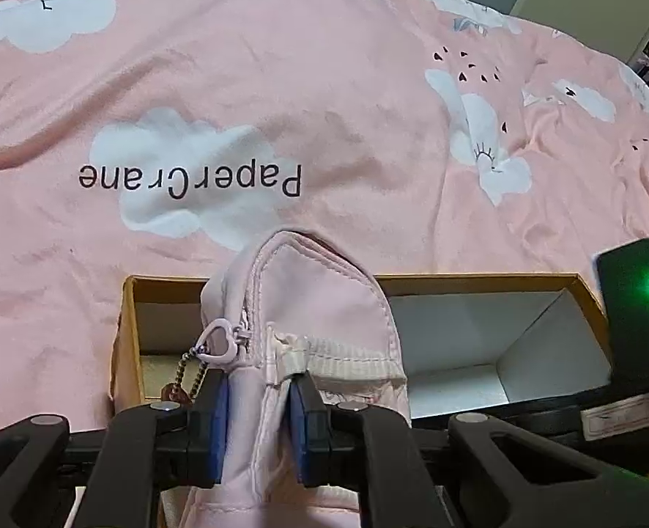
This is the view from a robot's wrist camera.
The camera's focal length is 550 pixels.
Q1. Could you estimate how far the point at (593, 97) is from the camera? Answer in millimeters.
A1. 976 mm

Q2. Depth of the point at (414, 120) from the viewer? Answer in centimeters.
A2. 47.0 cm

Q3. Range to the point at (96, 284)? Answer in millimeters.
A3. 319 mm

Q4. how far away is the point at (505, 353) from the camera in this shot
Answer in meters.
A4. 0.415 m

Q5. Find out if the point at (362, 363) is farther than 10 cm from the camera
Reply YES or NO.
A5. YES

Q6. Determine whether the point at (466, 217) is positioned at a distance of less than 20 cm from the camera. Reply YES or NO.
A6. NO

